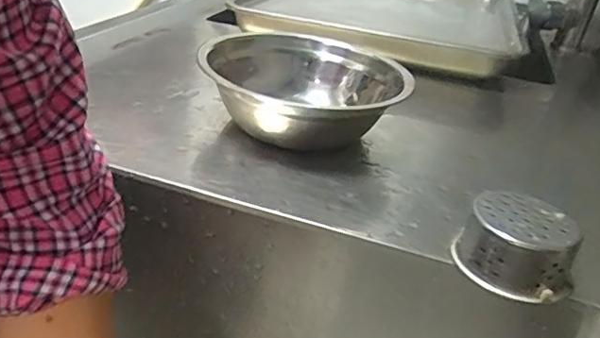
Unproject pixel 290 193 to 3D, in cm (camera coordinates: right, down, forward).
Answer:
(-0.7, 1.8, 41.7)

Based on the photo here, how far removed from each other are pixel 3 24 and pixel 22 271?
0.410ft

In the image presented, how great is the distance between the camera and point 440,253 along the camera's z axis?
0.367 metres

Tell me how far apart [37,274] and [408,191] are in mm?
275

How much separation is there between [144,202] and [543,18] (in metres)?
0.731

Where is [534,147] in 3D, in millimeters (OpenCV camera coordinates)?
(448, -42, 1070)

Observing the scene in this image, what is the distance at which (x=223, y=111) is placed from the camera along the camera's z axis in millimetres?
1152

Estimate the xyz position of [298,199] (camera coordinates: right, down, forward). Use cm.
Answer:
(-0.2, 2.3, 41.1)

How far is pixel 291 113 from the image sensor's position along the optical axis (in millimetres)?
431

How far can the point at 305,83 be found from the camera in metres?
0.540

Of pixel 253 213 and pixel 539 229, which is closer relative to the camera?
pixel 539 229

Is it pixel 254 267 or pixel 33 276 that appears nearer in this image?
pixel 33 276

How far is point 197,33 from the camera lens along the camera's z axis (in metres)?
1.385

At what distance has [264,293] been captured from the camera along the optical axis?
1.405 feet

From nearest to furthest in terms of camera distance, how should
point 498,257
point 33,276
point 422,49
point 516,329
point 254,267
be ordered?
point 33,276 → point 498,257 → point 516,329 → point 254,267 → point 422,49

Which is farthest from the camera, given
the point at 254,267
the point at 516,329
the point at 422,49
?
the point at 422,49

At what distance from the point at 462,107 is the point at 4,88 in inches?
22.16

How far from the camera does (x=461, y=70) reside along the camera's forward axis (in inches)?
26.83

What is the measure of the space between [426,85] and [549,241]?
0.390 m

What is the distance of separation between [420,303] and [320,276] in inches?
2.88

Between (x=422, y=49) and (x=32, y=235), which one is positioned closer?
(x=32, y=235)

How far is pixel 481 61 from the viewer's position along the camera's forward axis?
2.173 feet

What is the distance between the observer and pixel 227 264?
429mm
